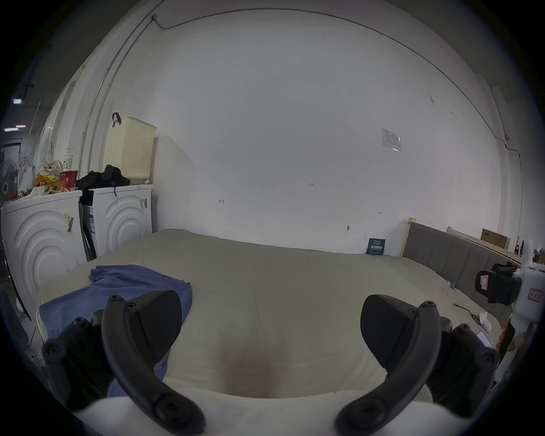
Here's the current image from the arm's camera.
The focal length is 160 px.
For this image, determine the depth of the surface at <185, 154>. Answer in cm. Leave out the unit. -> 111.1
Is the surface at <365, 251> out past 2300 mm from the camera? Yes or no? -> No
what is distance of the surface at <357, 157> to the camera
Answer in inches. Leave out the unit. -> 41.8
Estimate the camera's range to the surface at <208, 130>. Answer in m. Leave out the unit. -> 1.071
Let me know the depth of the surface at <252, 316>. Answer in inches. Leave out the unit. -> 17.4
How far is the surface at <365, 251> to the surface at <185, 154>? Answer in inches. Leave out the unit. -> 65.8
